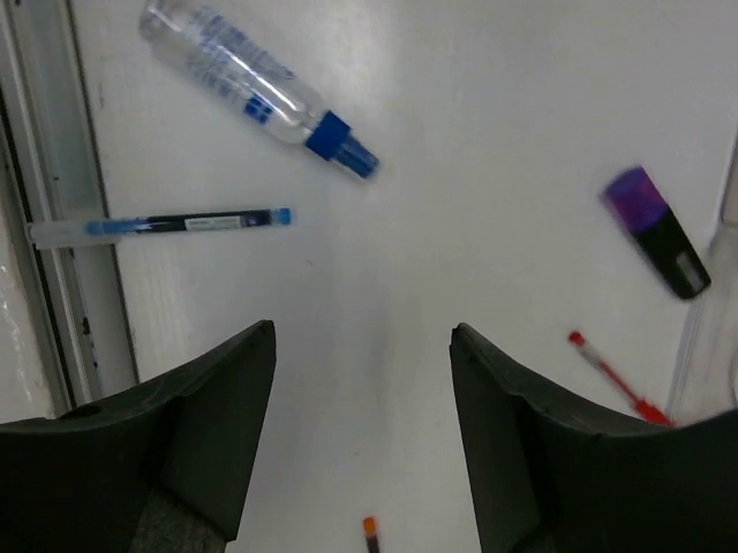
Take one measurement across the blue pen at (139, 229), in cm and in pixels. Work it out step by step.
Real span ≈ 14.3 cm
Edges: (29, 236), (291, 221)
Span in the image = √((291 - 29)² + (236 - 221)²) = 262 px
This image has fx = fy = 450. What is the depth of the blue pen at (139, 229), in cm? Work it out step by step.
Distance = focal length · real span / span in the image = 450 · 14.3 / 262 = 24.6 cm
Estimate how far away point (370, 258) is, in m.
0.278
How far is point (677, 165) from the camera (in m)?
0.286
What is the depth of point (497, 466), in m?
0.088
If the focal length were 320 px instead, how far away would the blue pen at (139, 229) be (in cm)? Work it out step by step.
Distance = focal length · real span / span in the image = 320 · 14.3 / 262 = 17.5 cm
